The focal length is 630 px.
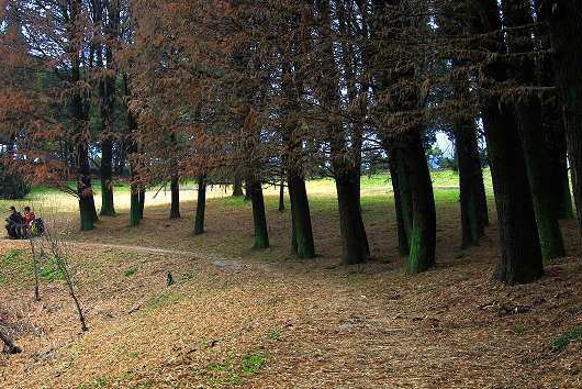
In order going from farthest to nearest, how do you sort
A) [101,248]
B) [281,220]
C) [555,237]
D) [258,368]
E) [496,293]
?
1. [281,220]
2. [101,248]
3. [555,237]
4. [496,293]
5. [258,368]

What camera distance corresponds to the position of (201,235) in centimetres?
2422

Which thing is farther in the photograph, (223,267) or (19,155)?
(19,155)

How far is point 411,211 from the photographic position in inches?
578

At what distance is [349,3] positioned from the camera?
429 inches

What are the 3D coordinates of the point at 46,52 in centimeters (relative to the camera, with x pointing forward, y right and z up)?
(2589, -1006, 586)

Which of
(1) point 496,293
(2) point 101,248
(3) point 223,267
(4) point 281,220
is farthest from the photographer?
(4) point 281,220

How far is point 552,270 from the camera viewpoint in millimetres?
10306

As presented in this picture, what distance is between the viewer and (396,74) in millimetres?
10784

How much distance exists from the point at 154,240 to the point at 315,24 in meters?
16.3

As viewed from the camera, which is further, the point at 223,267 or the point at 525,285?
the point at 223,267

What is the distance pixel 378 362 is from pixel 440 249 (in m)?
9.81

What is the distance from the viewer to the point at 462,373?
6602 millimetres

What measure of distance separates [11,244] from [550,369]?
73.6ft

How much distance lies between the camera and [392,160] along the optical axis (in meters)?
14.1

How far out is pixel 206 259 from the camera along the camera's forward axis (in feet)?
62.4

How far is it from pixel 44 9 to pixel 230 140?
1569 cm

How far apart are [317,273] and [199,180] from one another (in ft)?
18.6

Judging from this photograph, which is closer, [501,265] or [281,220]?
[501,265]

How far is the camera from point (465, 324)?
8767 millimetres

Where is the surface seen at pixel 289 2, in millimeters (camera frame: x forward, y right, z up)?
(9701, -26, 2954)

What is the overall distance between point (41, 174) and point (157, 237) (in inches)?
208

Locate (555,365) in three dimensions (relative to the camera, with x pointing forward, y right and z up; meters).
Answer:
(6.19, 2.62, -1.69)
